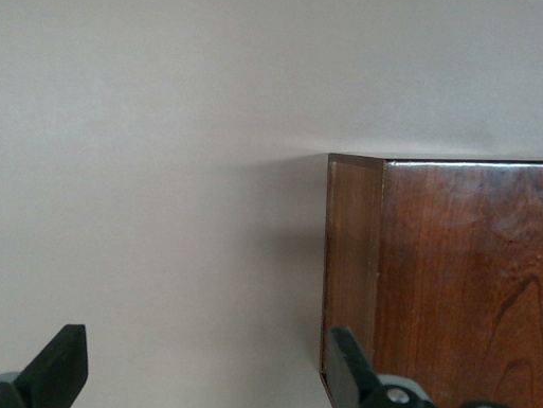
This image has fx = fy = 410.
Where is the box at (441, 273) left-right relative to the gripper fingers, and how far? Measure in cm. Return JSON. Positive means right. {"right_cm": 21.8}
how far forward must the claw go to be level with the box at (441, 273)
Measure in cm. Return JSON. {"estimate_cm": 23.9}
